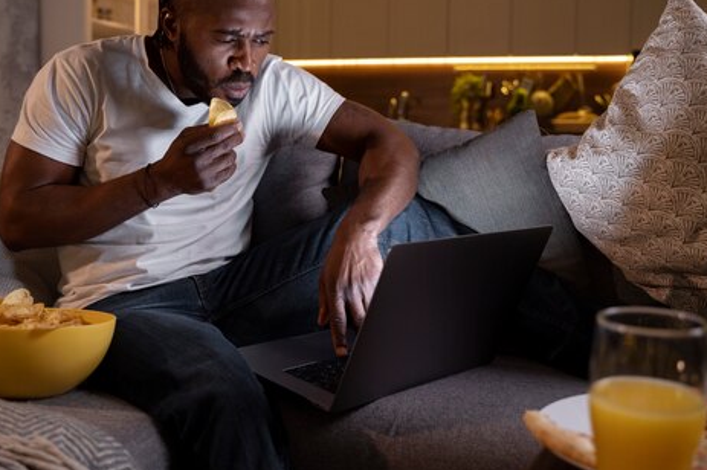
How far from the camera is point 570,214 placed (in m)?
1.74

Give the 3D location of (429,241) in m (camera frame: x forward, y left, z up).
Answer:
(1.10, -0.09, -0.01)

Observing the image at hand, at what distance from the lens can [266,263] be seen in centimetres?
164

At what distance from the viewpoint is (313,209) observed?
6.29ft

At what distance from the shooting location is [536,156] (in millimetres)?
1805

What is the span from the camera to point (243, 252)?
5.81 ft

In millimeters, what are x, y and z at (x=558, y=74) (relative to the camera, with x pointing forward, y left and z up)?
(6059, -1366, 1077)

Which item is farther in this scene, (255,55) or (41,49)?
(41,49)

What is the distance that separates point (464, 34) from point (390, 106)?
2.52 feet

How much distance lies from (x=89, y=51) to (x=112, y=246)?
1.22 ft

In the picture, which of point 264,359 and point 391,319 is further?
point 264,359

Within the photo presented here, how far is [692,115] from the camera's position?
1.61m

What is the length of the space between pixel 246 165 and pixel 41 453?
2.95 feet

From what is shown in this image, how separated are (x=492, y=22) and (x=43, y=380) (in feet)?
17.1

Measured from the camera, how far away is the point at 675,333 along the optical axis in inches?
25.0

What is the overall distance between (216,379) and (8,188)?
604mm

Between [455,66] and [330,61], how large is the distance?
890mm

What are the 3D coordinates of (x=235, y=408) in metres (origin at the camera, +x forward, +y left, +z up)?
(1.21, 0.16, -0.23)

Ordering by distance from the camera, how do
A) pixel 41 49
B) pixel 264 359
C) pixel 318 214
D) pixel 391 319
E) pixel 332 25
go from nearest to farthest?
pixel 391 319 < pixel 264 359 < pixel 318 214 < pixel 41 49 < pixel 332 25

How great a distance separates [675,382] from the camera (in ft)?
2.15

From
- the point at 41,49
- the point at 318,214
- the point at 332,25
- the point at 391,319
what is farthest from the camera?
the point at 332,25

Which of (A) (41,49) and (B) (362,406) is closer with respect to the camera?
(B) (362,406)

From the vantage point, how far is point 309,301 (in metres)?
1.62
